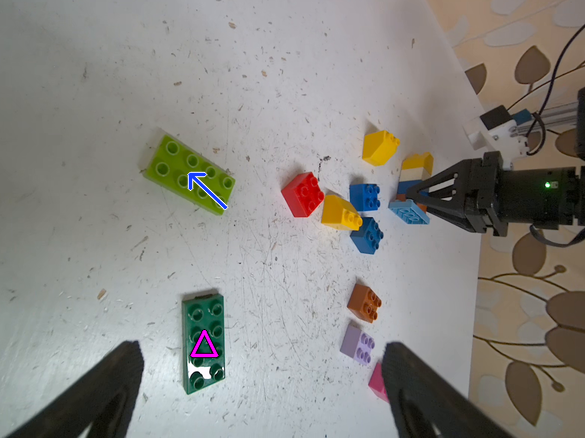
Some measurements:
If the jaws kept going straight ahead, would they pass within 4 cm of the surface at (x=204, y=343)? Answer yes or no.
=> No.
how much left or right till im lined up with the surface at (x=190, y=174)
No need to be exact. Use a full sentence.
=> The off-center distance of the surface at (x=190, y=174) from the gripper centerline is 5 cm left.
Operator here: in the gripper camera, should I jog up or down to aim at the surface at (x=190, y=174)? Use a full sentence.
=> To aim directly at the surface at (x=190, y=174), the end effector must shift, in its own camera frame, up.
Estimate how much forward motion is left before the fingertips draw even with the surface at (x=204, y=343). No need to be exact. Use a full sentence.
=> The surface at (x=204, y=343) lies ahead of the gripper tips, along the gripper axis, by 7 cm.
